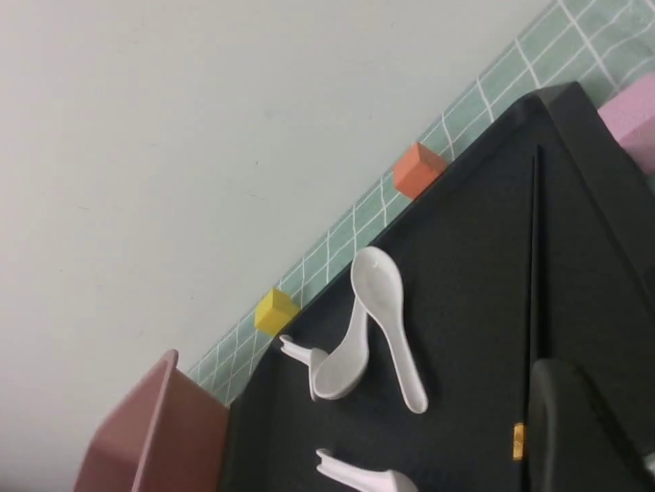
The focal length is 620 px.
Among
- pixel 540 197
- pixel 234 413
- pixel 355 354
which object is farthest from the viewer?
pixel 234 413

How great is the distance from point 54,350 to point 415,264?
1.935ft

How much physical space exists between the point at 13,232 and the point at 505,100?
0.571m

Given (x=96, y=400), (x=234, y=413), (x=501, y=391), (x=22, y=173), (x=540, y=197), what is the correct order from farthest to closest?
(x=96, y=400)
(x=22, y=173)
(x=234, y=413)
(x=540, y=197)
(x=501, y=391)

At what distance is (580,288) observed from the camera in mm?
348

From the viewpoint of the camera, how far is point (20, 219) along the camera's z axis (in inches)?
29.00

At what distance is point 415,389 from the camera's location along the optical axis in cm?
42.2

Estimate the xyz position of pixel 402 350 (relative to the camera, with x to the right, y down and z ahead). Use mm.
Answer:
(55, 77, 449)

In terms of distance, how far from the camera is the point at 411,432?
16.30 inches

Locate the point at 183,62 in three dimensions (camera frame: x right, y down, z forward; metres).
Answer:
(-0.138, -0.176, 0.611)

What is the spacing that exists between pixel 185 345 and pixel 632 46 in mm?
662

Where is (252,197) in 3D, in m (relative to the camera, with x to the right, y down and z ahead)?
(-0.085, -0.055, 0.706)

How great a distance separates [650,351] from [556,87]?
0.704 ft

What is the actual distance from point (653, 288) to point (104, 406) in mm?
865

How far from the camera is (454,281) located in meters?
0.454

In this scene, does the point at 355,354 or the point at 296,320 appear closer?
the point at 355,354

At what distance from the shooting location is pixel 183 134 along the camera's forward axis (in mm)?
660

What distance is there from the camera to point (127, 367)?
2.950 feet

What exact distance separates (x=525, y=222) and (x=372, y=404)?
0.178 meters

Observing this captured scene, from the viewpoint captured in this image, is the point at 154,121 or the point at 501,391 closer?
the point at 501,391

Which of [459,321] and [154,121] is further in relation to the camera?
[154,121]

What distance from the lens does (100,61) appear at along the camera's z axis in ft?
2.017

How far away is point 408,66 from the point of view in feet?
1.983
